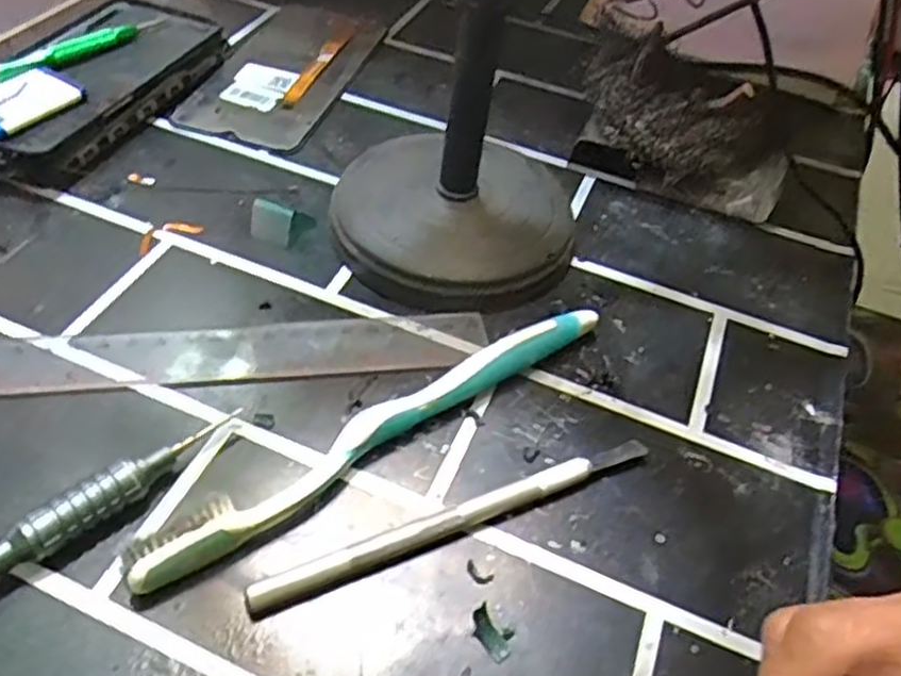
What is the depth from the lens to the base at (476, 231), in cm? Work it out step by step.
Edges: (329, 222), (573, 222)
Real span across the line of sight ≈ 10.6 cm
Span in pixels = 573 − 329 = 244 px
Focal length ≈ 780 px
Distance = focal length × real span ÷ span in pixels = 780 × 10.6 ÷ 244 = 33.9 cm
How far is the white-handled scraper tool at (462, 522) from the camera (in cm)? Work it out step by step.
Edges: (244, 606), (639, 441)
Real span across the line of sight ≈ 13.6 cm
Span in pixels = √((639 − 244)² + (606 − 441)²) = 428 px
Distance = focal length × real span ÷ span in pixels = 780 × 13.6 ÷ 428 = 24.8 cm
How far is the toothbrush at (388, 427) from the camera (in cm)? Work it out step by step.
Edges: (128, 587), (578, 309)
Real span across the line of sight ≈ 17.7 cm
Span in pixels = √((578 − 128)² + (587 − 309)²) = 529 px
Distance = focal length × real span ÷ span in pixels = 780 × 17.7 ÷ 529 = 26.1 cm
